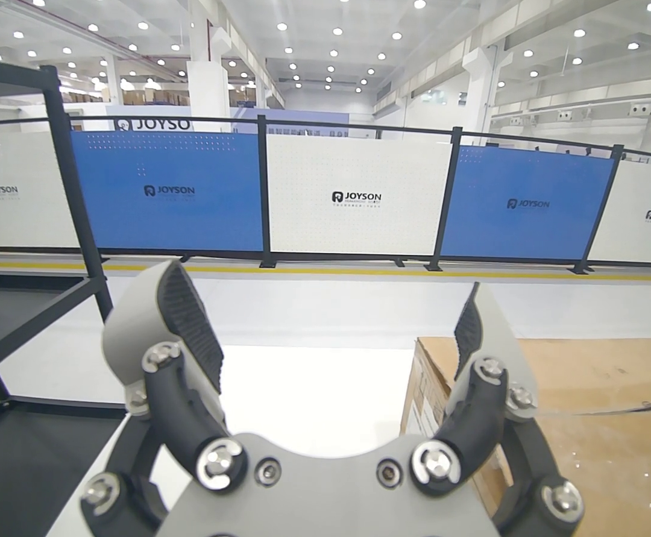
Input: Farther one, point column 25, row 356 or point column 512, row 240?
Output: Between point column 25, row 356 and point column 512, row 240, the object deeper in the scene is point column 512, row 240.
Input: Let me know the depth of point column 60, row 276.
Output: In camera coordinates, point column 60, row 276 has a depth of 0.51m.
Input: farther from camera: point column 405, row 282 or point column 600, row 23?
Output: Between point column 405, row 282 and point column 600, row 23, the one lying at greater depth is point column 600, row 23.
